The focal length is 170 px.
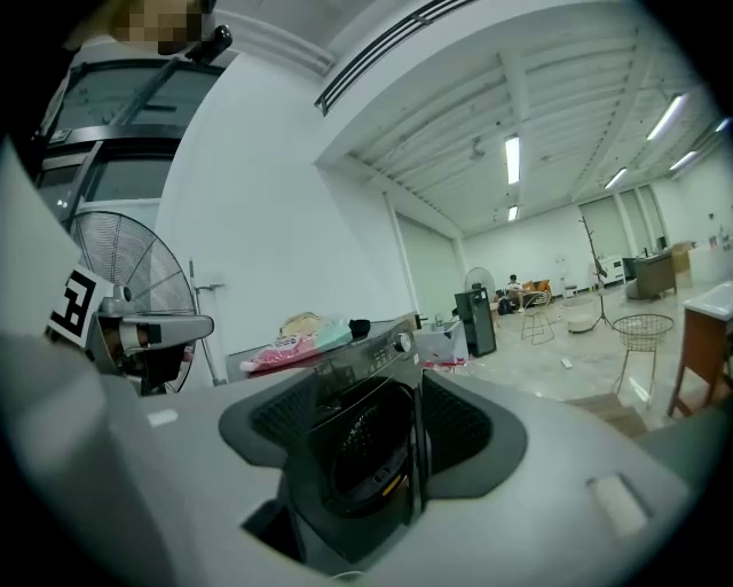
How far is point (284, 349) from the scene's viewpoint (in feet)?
1.211

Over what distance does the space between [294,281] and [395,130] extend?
181.1 cm

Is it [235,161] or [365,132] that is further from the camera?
[365,132]

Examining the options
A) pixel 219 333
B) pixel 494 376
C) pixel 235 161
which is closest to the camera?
pixel 219 333

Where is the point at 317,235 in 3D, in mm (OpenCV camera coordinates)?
(-402, -438, 1336)

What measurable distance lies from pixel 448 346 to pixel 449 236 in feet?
13.035

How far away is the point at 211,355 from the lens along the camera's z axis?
0.676 m

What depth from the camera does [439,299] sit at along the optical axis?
324.8cm

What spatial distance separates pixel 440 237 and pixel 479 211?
48.10 inches

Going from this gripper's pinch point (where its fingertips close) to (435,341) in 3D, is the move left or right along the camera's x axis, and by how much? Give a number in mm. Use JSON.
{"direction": "right", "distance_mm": 646}

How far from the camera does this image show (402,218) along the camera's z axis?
283.5cm

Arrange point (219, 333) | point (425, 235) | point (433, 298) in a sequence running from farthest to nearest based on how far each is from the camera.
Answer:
1. point (425, 235)
2. point (433, 298)
3. point (219, 333)

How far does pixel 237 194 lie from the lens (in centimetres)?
91.0

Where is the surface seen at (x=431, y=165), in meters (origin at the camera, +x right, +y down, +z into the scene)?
(0.886, -1.733, 2.038)

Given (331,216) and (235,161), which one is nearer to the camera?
(235,161)

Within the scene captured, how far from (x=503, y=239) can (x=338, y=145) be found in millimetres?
5024

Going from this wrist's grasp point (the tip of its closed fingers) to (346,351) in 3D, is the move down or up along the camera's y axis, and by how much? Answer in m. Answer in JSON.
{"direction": "down", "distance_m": 0.097}

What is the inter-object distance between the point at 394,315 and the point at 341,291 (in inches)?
28.17

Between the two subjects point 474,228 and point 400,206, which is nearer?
point 400,206

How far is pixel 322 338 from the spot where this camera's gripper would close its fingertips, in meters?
0.320

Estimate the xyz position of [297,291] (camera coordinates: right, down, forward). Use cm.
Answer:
(-47.8, 1.3, 112.7)

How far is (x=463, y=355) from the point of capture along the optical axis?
167.8 centimetres

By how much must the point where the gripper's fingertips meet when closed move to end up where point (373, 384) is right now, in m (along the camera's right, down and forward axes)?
(0.024, 0.204, 0.330)

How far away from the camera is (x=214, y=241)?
31.18 inches

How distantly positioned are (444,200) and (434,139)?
165.8 cm

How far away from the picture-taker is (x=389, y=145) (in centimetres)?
162.7

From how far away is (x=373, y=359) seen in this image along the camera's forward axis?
458mm
